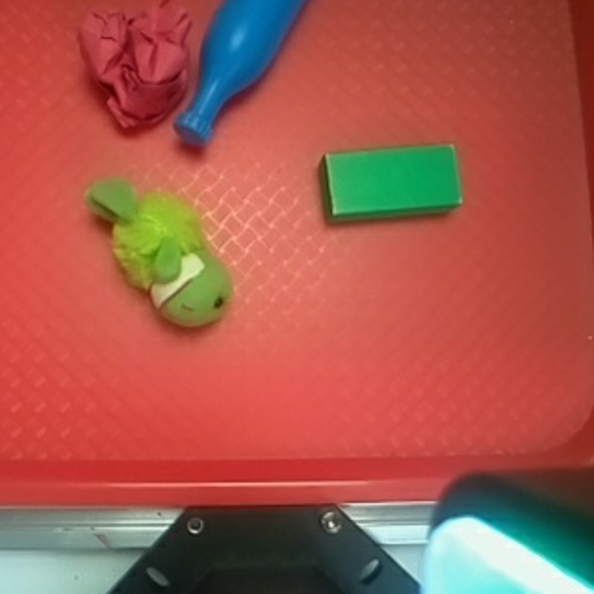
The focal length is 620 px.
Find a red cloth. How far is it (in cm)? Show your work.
Location: (134, 62)
Edges: (131, 13), (153, 126)
Apparent span = √((153 - 131)² + (126 - 13)²) = 115 px
Actual span ≈ 4.9 cm
Distance from the camera = focal length · actual span / apparent span = 620 · 4.9 / 115 = 26.4 cm
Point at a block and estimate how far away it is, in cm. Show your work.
Location: (388, 180)
Edges: (327, 188), (458, 176)
Apparent span = √((458 - 327)² + (188 - 176)²) = 132 px
Actual span ≈ 6.1 cm
Distance from the camera = focal length · actual span / apparent span = 620 · 6.1 / 132 = 28.7 cm
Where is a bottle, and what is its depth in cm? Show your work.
Location: (247, 30)
Edges: (216, 17), (278, 51)
Apparent span = √((278 - 216)² + (51 - 17)²) = 71 px
Actual span ≈ 3.2 cm
Distance from the camera = focal length · actual span / apparent span = 620 · 3.2 / 71 = 27.9 cm
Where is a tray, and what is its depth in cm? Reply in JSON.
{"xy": [574, 359], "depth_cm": 29.0}
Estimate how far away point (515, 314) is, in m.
0.290
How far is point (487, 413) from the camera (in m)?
0.288
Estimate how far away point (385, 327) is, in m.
0.289
